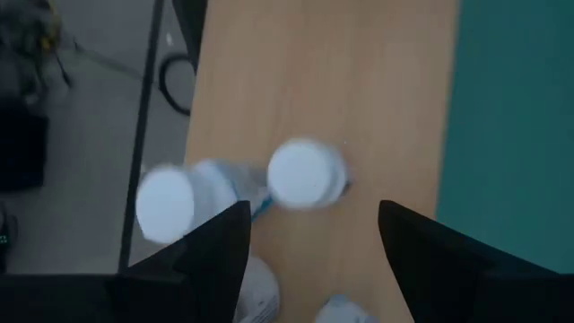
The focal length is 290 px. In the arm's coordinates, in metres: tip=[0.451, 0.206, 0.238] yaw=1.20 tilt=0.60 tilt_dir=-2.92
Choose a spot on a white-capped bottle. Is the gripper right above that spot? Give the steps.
White-capped bottle: at (305, 172)
Spot straight below the gripper: (354, 210)
Error right in the picture ≈ -0.016 m
Error up in the picture ≈ 0.021 m
Picture right, in the arm's axes = (cos(yaw), sin(yaw)) = (cos(1.20), sin(1.20)) = (0.362, 0.932)
Picture up, in the arm's axes = (-sin(yaw), cos(yaw)) = (-0.932, 0.362)
Move = error right · picture right + error up · picture up = -0.016 · (0.362, 0.932) + 0.021 · (-0.932, 0.362) = (-0.025, -0.007) m
Target = tip + move = (0.451, 0.206) + (-0.025, -0.007) = (0.426, 0.199) m
Length of the move = √((-0.025)² + (-0.007)²) = 0.026 m
Lined up (within 0.02 m)? 0.026 ≥ 0.02, so no
